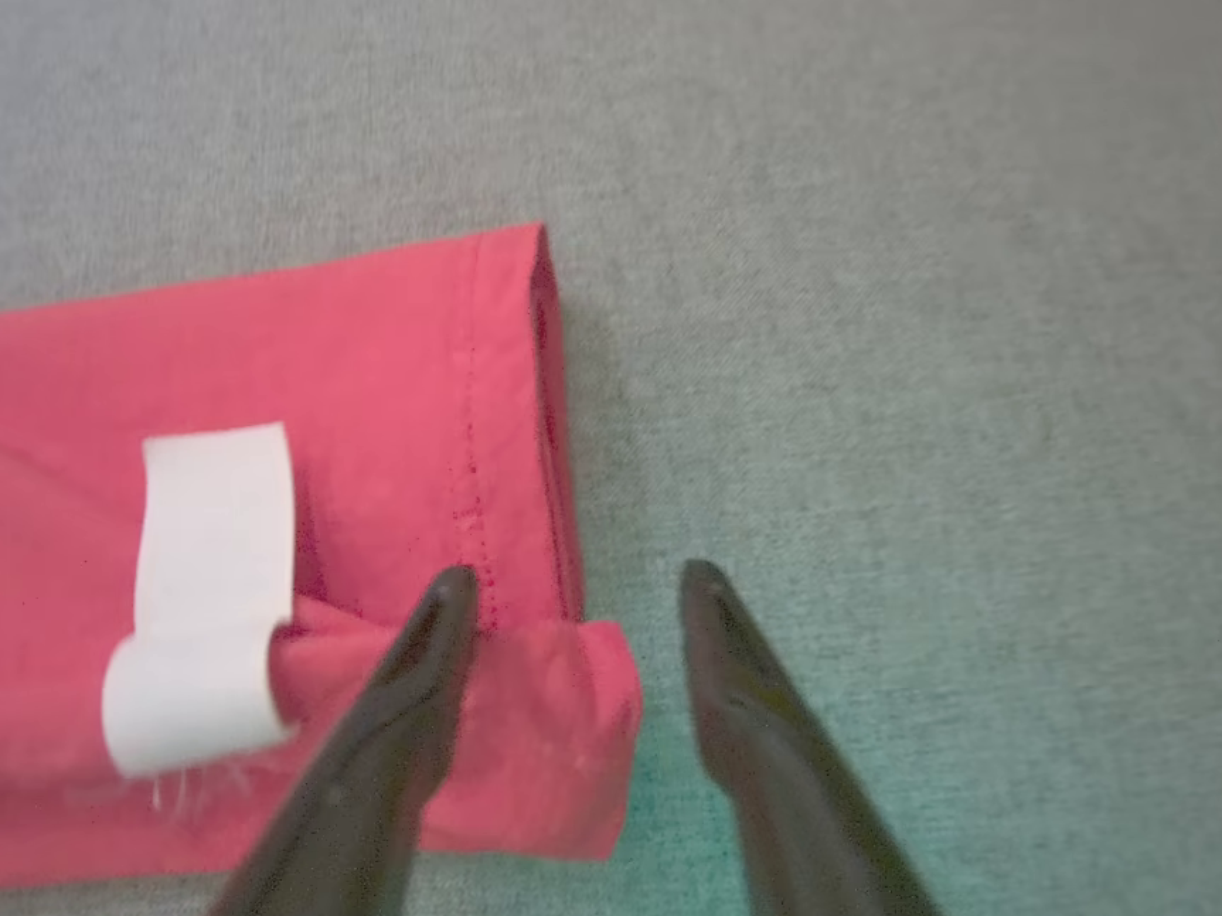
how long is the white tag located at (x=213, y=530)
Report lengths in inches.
2.3 inches
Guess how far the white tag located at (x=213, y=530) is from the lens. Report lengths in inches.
4.7 inches
